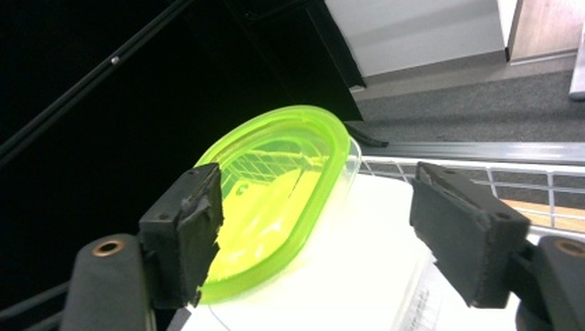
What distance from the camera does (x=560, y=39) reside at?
130.9 centimetres

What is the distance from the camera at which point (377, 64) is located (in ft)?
5.960

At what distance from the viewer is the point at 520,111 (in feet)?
3.978

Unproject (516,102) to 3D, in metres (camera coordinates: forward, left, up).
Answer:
(1.249, -0.943, 0.262)

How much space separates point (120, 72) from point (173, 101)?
198 millimetres

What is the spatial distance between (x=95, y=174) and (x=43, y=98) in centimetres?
27.2

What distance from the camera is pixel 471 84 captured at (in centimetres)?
145.1

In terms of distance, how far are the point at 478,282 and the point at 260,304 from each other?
0.122 meters

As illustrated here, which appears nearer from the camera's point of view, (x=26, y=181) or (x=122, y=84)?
(x=26, y=181)

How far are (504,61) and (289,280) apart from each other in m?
1.725

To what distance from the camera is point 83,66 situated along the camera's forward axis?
96.6 centimetres

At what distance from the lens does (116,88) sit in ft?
3.350

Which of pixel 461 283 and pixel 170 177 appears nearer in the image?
pixel 461 283

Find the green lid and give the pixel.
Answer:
[276, 186]

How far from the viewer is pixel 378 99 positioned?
1756mm

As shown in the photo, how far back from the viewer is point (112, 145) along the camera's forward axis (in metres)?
1.031

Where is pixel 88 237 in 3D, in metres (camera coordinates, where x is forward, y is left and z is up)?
(1.008, 0.687, -0.246)

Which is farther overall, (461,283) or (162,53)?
(162,53)
